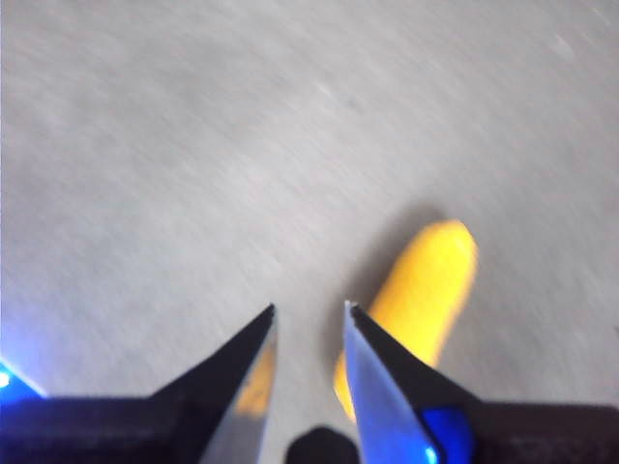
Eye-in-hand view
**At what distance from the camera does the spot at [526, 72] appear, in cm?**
The spot at [526, 72] sits about 33.8 centimeters away.

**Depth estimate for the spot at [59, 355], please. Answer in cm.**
It's roughly 24.2 centimeters from the lens.

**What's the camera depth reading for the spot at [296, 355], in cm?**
Close to 26.6 centimeters.

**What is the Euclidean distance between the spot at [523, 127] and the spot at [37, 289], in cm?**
Roughly 34.1 centimeters.

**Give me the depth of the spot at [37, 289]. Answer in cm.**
I'd estimate 24.5 centimeters.

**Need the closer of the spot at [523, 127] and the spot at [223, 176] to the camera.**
The spot at [223, 176] is nearer the lens.

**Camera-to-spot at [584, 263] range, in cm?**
Estimated at 31.6 centimeters.

